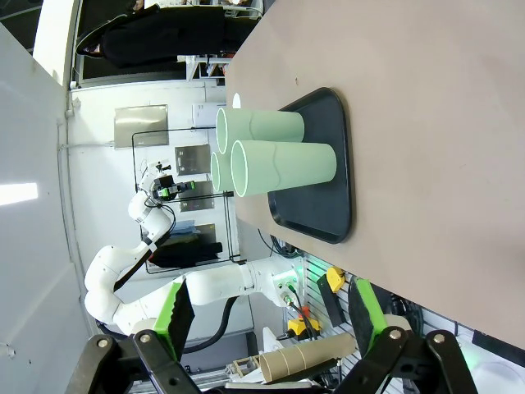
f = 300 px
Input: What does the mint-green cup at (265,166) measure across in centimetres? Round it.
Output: roughly 7 centimeters
